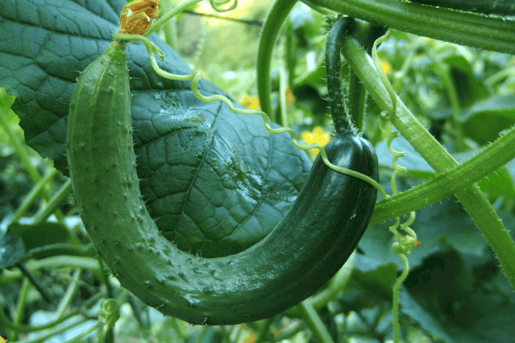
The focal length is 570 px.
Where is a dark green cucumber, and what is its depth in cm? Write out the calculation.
Location: (184, 271)
Endpoints: (69, 163), (336, 268)
Size in pixels = √((336 − 69)² + (268 − 163)²) = 287 px
True size ≈ 16.5 cm
Depth = focal length × true size / size in pixels = 570 × 16.5 / 287 = 32.8 cm
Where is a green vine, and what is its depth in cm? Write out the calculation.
Location: (235, 109)
Endpoints: (114, 34), (384, 194)
Size in pixels = √((384 − 114)² + (194 − 34)²) = 314 px
True size ≈ 19.0 cm
Depth = focal length × true size / size in pixels = 570 × 19.0 / 314 = 34.5 cm
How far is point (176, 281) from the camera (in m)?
0.33
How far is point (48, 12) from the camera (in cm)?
37.0
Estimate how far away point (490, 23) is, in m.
0.33
